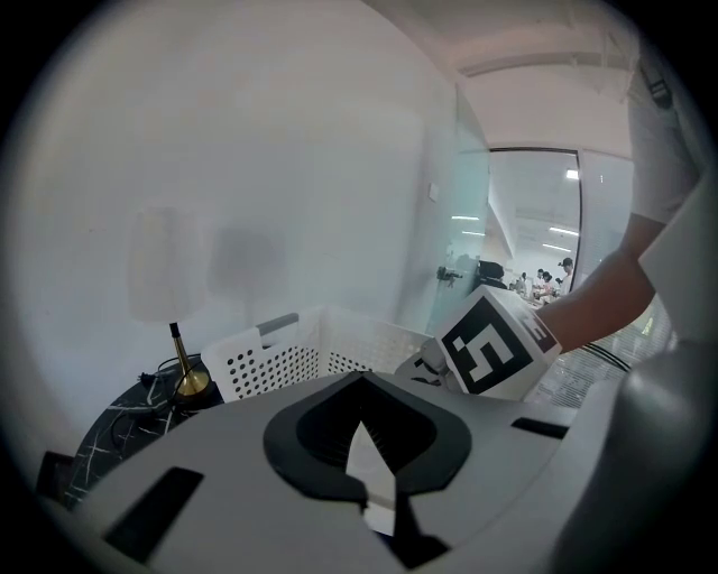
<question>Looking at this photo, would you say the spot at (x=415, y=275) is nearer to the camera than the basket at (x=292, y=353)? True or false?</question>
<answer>False</answer>
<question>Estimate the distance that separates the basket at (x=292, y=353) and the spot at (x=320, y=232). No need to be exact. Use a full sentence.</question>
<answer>The 3D distance between the basket at (x=292, y=353) and the spot at (x=320, y=232) comes to 42 cm.</answer>
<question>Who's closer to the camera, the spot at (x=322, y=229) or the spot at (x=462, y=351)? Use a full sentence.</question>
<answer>Of the spot at (x=322, y=229) and the spot at (x=462, y=351), the camera is closer to the spot at (x=462, y=351).</answer>
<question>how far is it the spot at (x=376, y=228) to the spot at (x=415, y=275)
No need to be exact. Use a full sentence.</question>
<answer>Between the spot at (x=376, y=228) and the spot at (x=415, y=275), the distance is 42 cm.</answer>
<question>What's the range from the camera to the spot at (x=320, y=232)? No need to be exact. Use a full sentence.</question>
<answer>The spot at (x=320, y=232) lies at roughly 56 cm from the camera.</answer>
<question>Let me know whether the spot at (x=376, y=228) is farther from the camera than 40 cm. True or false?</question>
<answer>True</answer>
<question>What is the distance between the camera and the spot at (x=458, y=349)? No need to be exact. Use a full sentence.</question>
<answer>The spot at (x=458, y=349) is at a depth of 12 cm.</answer>
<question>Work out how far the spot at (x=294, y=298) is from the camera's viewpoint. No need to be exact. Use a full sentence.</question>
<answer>From the lens, the spot at (x=294, y=298) is about 56 cm away.</answer>
